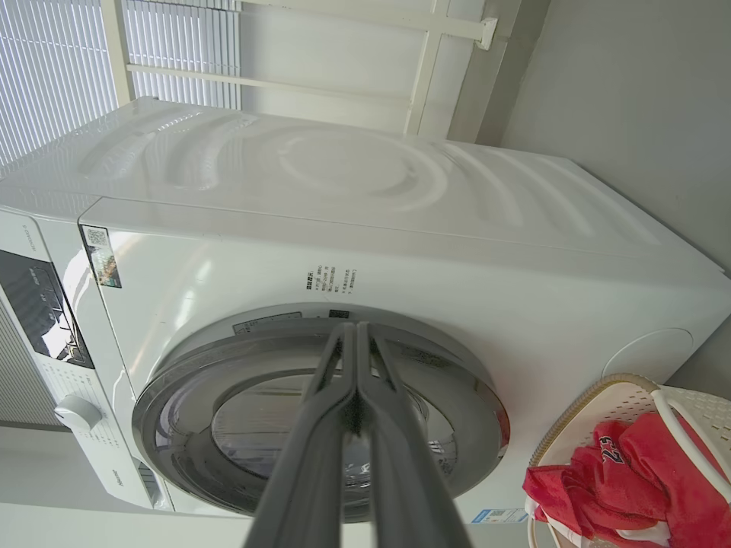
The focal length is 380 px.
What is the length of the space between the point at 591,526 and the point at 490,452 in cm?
12.9

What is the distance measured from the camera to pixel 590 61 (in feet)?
2.348

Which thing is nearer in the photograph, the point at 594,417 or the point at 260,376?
the point at 260,376

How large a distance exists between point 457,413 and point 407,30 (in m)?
1.006

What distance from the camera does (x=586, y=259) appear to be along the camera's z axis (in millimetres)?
415

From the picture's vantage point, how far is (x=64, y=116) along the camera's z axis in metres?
1.063

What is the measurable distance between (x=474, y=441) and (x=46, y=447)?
220.9 centimetres

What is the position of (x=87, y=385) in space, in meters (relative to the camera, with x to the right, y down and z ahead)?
(-0.360, 0.145, 0.461)

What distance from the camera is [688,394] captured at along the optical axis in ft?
1.326

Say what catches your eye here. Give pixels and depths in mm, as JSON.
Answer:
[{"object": "moulded white side panel", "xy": [330, 163], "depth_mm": 533}]

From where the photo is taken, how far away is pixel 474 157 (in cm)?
66.1

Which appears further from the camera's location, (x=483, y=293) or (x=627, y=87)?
(x=627, y=87)

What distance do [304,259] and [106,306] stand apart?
0.742 feet

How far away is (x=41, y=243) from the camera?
0.342 m

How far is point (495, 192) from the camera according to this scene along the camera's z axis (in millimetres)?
534

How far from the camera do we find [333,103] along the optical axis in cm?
111.3

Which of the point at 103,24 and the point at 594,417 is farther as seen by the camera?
the point at 103,24

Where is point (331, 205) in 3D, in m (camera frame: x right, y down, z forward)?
(-0.039, -0.078, 0.425)
